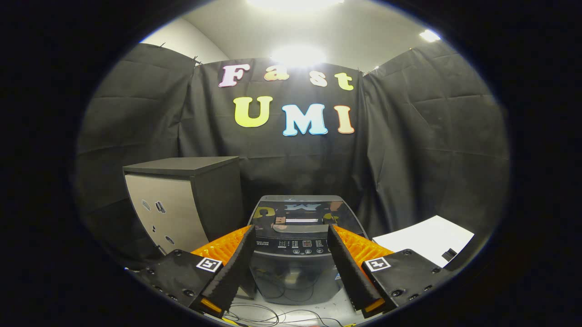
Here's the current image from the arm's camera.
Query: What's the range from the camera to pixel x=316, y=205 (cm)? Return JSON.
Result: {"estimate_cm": 58.4}
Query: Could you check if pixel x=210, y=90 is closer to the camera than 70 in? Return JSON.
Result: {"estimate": true}
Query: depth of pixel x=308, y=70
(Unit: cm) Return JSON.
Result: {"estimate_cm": 110.4}
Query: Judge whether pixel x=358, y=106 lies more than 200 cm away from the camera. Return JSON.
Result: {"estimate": false}
